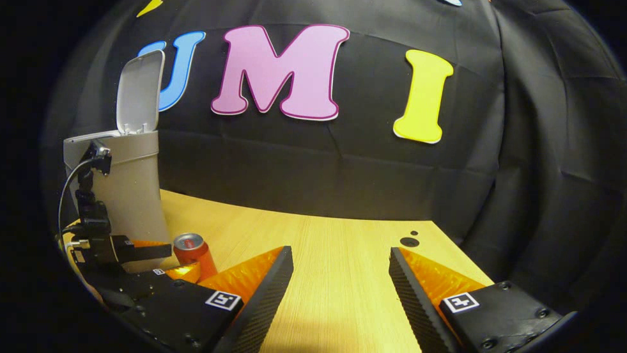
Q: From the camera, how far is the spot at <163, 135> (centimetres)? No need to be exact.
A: 61 cm.
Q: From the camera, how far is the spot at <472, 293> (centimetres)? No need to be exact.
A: 6 cm.
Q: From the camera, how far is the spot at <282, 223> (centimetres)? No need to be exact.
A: 64 cm.
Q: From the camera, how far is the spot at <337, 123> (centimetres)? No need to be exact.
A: 60 cm.
